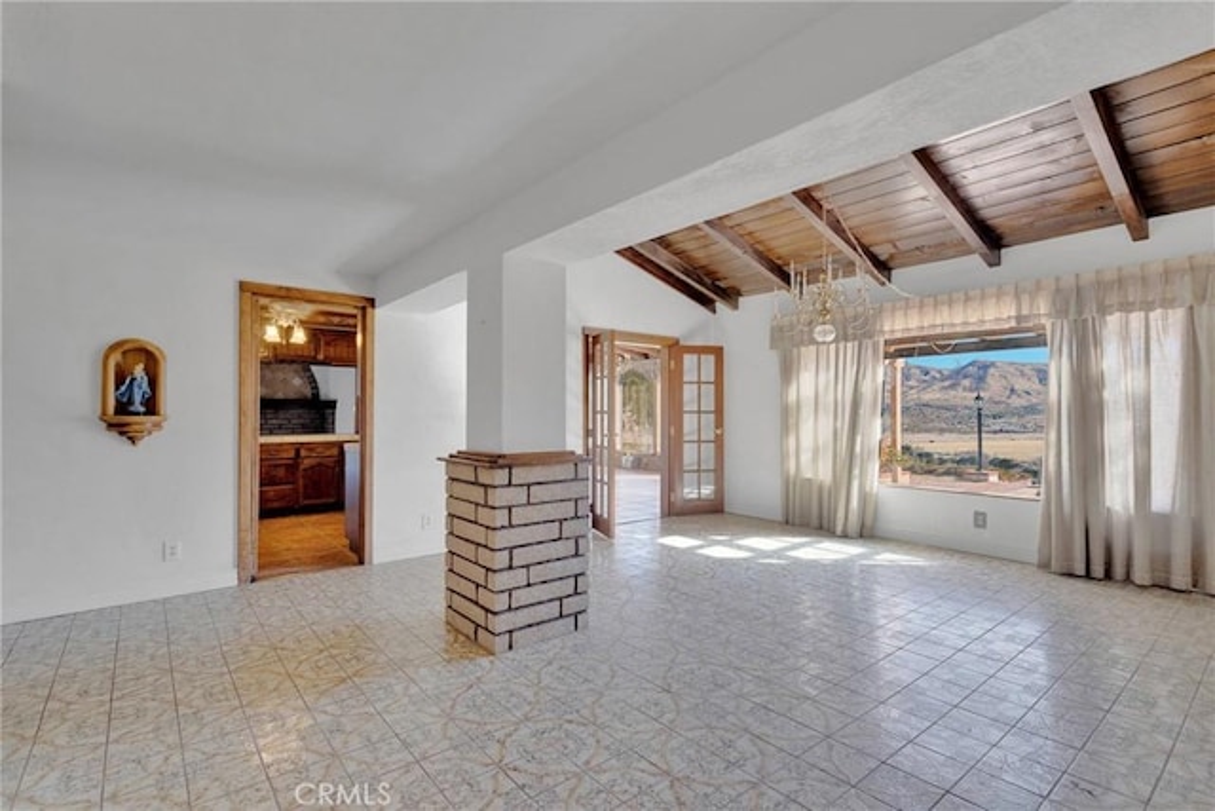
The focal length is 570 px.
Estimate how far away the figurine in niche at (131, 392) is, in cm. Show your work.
Opposite edges: (139, 362), (139, 415)
Actual span: about 32.3 cm
Span in pixels = 415 - 362 = 53 px
Distance from the camera = focal length * actual span / span in pixels = 570 * 32.3 / 53 = 347.4 cm
